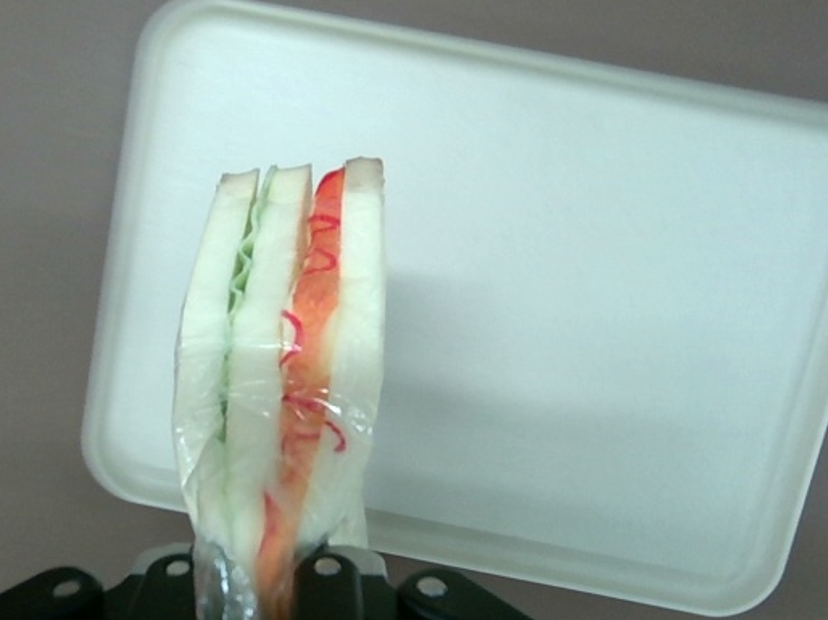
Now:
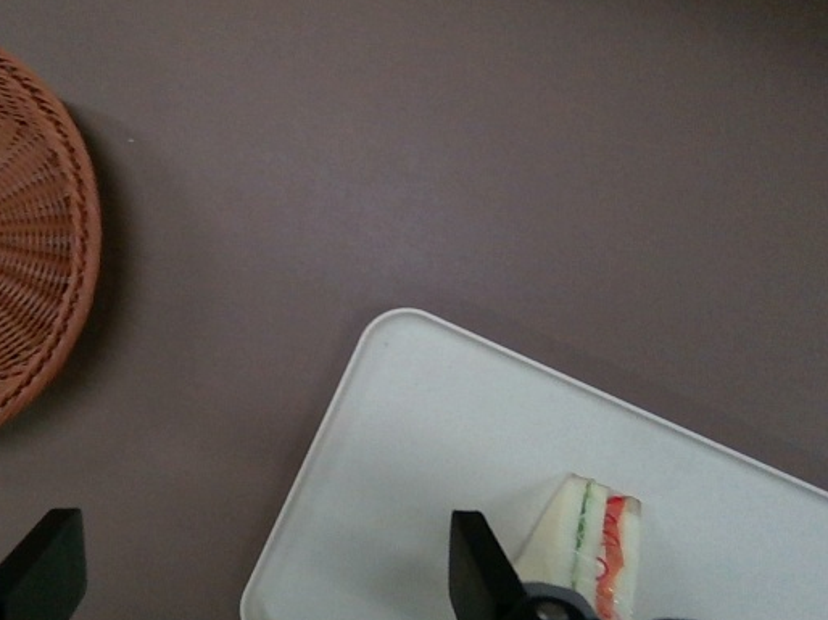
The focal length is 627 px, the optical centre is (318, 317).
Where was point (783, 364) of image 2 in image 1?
out of view
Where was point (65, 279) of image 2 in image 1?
out of view
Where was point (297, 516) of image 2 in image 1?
[133, 323]
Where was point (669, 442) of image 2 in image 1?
[566, 101]
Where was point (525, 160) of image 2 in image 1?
out of view
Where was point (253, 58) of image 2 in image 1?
out of view
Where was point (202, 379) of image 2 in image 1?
out of view
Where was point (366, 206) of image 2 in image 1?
out of view
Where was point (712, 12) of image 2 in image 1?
out of view
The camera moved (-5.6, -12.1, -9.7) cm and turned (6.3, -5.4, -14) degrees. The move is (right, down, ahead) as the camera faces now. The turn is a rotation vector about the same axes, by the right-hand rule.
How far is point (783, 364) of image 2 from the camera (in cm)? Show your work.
Match in image 1: out of view, so can't triangulate
Depth by eye ~ 40.0 cm
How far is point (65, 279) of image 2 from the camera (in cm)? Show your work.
Match in image 1: out of view, so can't triangulate
Depth by eye ~ 45.6 cm
